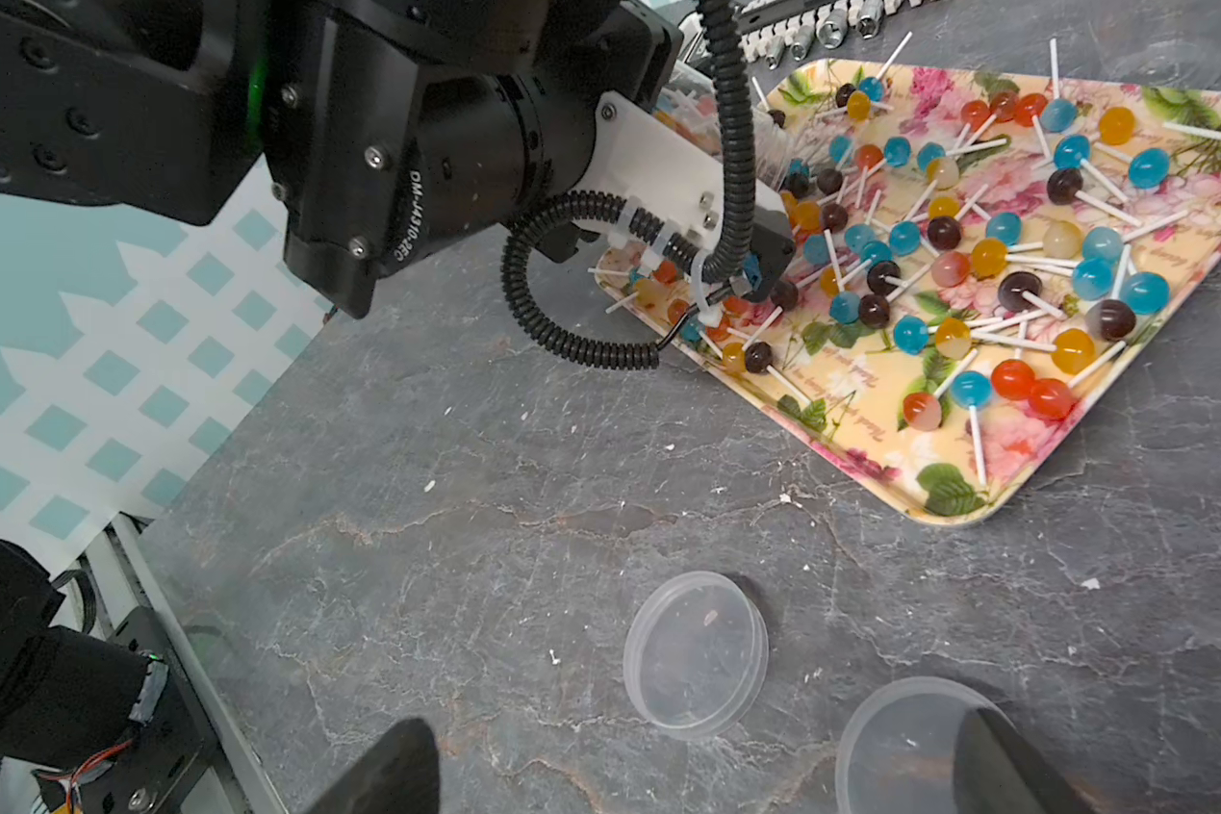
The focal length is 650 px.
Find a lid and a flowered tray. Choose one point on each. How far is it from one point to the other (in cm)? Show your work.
Lid: pixel (699, 632), depth: about 25.4 cm
Flowered tray: pixel (848, 364), depth: about 29.2 cm
Difference across the image: about 12.1 cm
Depth difference = 29.2 - 25.4 = 3.8 cm
Distance = sqrt(difference across the image^2 + depth difference^2) = sqrt(12.1^2 + 3.8^2) = 12.7 cm
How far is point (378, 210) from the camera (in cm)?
17.9
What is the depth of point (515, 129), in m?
0.205
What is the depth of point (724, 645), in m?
0.246
